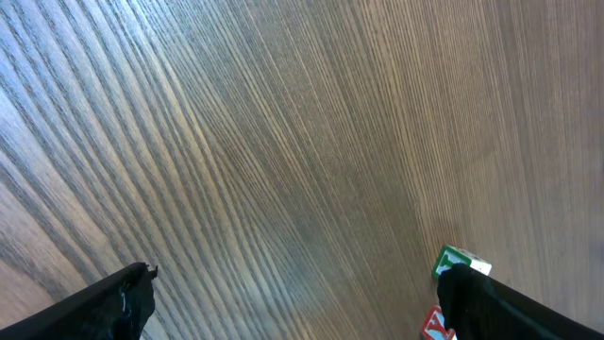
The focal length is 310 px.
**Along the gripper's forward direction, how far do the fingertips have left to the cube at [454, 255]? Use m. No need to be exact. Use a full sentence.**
Only counting the approach direction, the cube at [454, 255] is forward of the fingertip plane by 0.14 m.

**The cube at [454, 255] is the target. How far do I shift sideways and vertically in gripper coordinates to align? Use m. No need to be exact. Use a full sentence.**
In the tool frame, pointing the fingers straight at the cube at [454, 255] calls for a shift of 0.13 m right and 0.11 m down.

